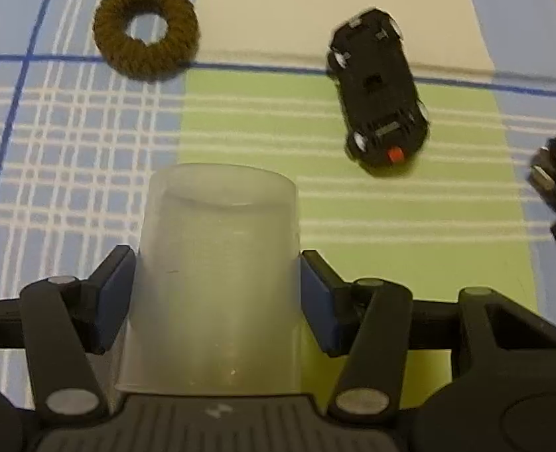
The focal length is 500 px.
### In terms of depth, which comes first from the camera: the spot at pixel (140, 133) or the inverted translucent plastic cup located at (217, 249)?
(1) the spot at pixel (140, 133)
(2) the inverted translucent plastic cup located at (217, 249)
(2)

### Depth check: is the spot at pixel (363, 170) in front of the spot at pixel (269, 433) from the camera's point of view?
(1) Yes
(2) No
(2)

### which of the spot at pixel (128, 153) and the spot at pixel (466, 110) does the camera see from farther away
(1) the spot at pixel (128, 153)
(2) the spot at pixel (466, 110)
(2)

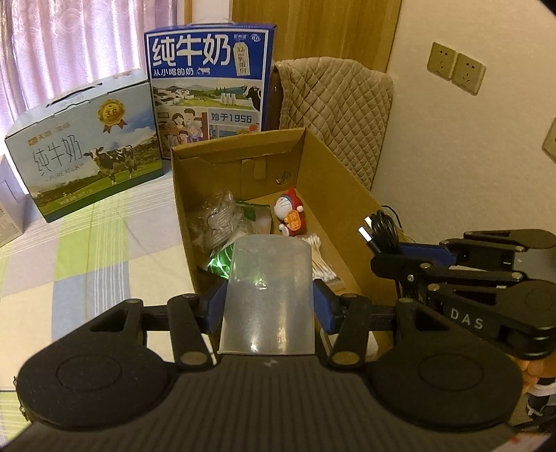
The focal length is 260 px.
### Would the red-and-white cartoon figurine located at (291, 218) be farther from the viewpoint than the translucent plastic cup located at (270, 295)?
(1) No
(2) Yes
(2)

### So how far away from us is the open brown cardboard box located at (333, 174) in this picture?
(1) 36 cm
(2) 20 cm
(1)

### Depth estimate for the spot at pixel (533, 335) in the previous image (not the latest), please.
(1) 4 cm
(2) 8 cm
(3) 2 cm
(2)

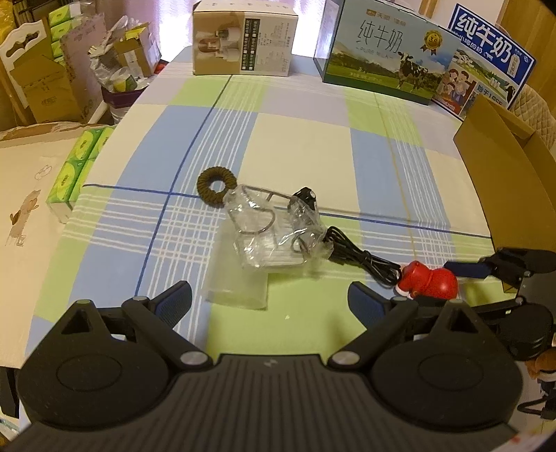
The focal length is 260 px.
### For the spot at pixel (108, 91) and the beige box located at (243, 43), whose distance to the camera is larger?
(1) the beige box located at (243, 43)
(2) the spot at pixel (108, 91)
(2)

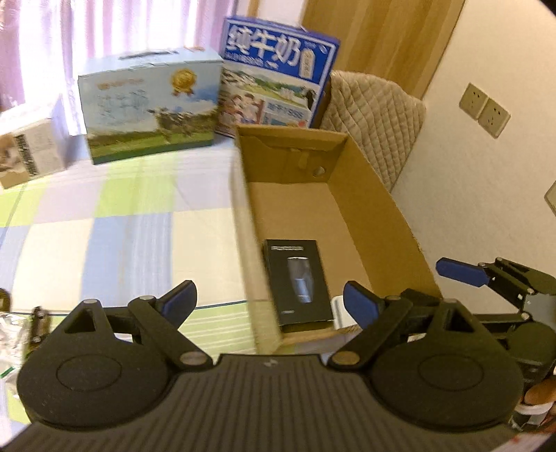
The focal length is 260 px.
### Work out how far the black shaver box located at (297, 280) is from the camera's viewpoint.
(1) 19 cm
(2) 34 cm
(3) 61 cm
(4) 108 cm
(2)

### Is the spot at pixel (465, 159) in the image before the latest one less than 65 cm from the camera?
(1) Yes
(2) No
(1)

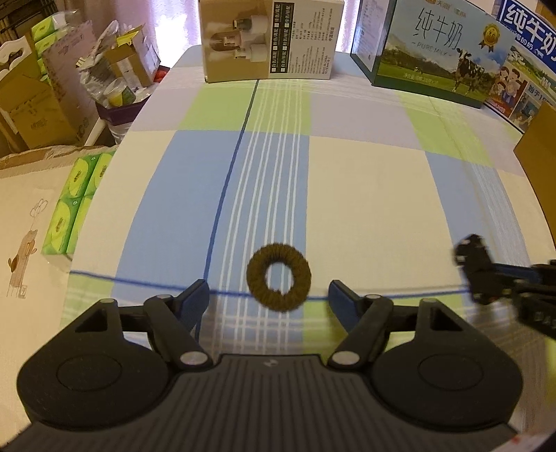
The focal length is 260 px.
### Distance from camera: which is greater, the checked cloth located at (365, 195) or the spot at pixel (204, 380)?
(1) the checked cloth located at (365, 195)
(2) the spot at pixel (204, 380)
(1)

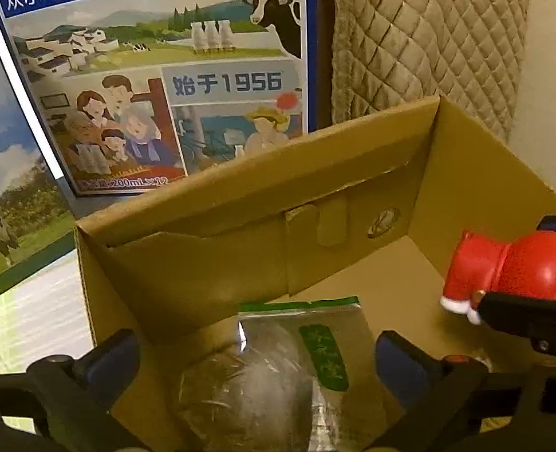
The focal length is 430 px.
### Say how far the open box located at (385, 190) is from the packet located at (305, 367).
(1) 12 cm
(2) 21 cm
(1)

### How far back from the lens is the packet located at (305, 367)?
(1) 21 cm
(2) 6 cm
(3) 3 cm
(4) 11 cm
(1)

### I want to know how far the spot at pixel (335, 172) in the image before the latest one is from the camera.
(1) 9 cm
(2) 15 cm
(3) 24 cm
(3)

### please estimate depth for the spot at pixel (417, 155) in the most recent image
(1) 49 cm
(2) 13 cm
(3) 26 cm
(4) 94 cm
(3)

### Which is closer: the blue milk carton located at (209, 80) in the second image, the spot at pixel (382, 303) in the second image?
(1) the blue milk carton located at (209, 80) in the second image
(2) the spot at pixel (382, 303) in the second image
(2)

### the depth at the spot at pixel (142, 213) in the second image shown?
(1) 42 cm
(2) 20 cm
(1)

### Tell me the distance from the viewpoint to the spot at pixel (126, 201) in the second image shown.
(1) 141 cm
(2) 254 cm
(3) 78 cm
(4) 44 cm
(4)

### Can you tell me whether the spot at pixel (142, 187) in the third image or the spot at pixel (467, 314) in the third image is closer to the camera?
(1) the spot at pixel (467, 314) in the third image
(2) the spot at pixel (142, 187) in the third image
(1)

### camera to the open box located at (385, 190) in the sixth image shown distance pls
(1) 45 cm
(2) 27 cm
(2)

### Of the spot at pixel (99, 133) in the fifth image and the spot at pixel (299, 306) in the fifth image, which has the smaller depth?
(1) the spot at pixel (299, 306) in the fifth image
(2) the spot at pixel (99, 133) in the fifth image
(1)

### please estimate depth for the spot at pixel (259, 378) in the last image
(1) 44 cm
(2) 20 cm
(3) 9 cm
(2)

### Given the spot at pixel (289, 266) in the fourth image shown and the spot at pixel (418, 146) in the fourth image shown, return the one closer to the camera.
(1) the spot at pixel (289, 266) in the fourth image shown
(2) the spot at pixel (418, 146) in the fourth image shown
(1)

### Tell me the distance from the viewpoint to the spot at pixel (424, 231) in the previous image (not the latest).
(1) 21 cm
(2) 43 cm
(1)

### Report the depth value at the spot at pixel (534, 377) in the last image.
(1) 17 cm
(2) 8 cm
(2)

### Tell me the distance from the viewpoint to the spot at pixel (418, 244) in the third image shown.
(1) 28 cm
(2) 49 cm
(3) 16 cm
(1)

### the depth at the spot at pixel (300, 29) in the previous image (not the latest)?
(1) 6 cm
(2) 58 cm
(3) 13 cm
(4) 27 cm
(4)

